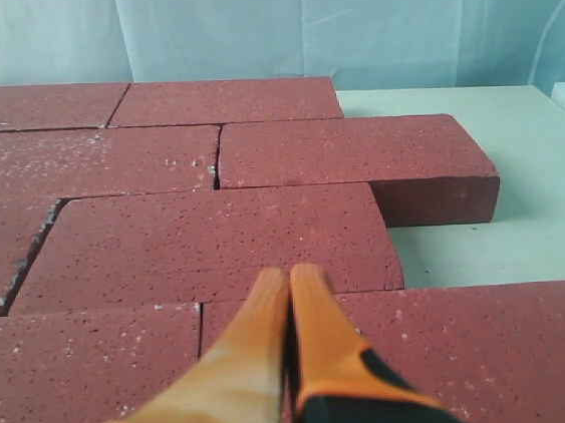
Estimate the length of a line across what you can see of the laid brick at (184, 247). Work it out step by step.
Actual span ≈ 23.8 cm
Opposite edges: (37, 257), (388, 234)
Span in pixels = √((388 - 37)² + (257 - 234)²) = 352 px
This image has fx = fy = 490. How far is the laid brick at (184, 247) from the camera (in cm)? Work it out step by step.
Depth = focal length · actual span / span in pixels = 490 · 23.8 / 352 = 33.1 cm
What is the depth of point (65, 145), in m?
0.460
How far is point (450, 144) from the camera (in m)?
0.456
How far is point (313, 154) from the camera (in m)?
0.444
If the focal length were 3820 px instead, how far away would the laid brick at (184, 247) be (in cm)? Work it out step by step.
Depth = focal length · actual span / span in pixels = 3820 · 23.8 / 352 = 258.3 cm
